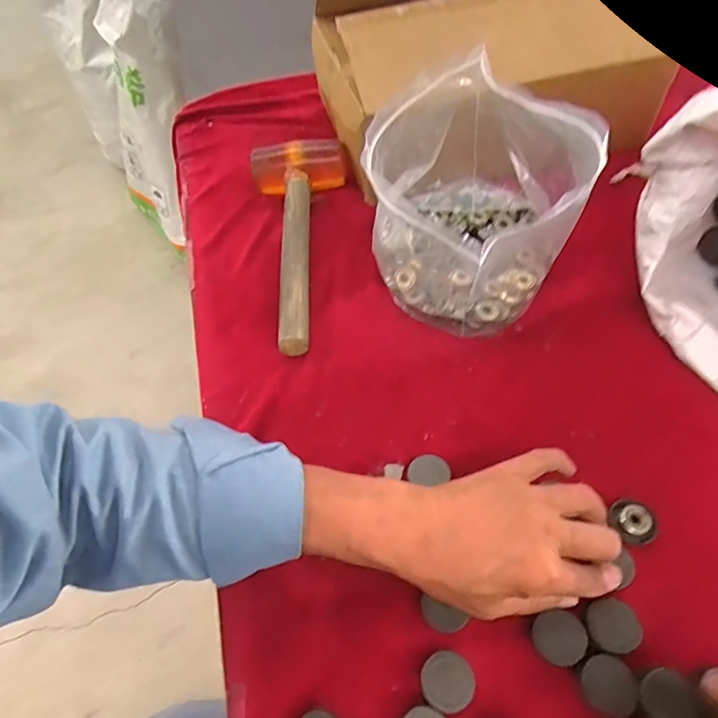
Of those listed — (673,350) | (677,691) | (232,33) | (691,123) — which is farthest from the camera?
(232,33)

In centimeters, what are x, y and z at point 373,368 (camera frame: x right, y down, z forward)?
(1.3, 0.8, 45.9)

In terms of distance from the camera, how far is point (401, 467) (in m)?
0.411

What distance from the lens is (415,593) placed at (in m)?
0.349

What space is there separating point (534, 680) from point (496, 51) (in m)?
0.546

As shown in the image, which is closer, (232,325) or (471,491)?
(471,491)

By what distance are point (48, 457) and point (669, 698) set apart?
0.394 metres

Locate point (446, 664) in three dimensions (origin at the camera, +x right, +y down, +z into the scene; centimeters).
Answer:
(5.5, 19.4, 31.9)

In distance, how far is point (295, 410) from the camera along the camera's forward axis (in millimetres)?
444

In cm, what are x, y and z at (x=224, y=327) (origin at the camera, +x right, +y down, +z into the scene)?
(-13.0, -3.1, 48.6)

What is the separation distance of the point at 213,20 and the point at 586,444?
108.2 cm

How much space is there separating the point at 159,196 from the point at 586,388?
1.253 metres

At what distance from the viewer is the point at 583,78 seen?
511 mm

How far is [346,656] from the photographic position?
33.8 cm

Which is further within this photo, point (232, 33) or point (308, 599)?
point (232, 33)

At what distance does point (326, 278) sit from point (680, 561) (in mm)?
389

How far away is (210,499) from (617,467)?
318mm

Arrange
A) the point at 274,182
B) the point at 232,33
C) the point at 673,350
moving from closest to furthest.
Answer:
the point at 673,350
the point at 274,182
the point at 232,33

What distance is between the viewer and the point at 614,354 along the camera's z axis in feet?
1.513

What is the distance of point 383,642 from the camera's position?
34.0 centimetres

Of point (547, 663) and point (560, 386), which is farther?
point (560, 386)

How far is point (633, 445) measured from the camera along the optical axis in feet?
1.368

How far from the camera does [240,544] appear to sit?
30.6 cm
